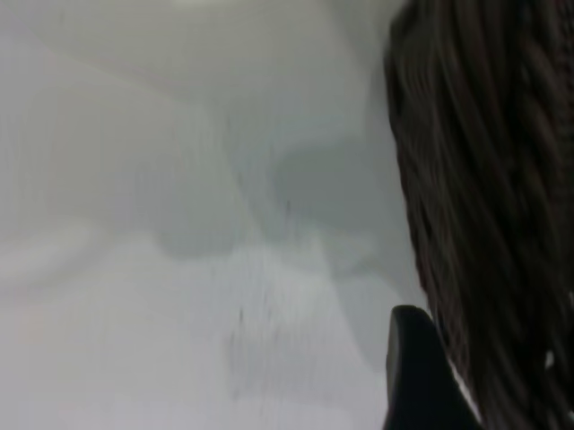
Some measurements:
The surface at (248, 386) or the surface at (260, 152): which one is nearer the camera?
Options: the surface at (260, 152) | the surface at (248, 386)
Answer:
the surface at (260, 152)
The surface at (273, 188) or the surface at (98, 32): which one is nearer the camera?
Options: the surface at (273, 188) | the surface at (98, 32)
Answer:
the surface at (98, 32)
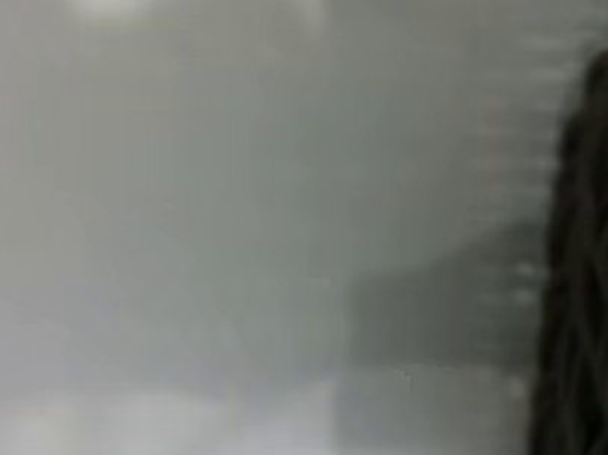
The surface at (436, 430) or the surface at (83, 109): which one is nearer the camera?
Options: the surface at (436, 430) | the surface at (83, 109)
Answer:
the surface at (83, 109)
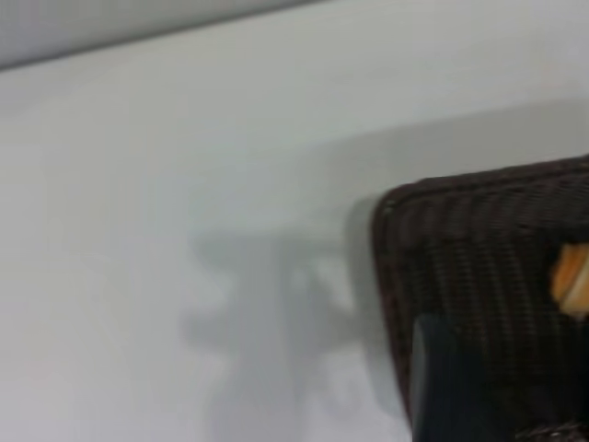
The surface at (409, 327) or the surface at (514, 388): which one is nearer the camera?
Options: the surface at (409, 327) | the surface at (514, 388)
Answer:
the surface at (409, 327)
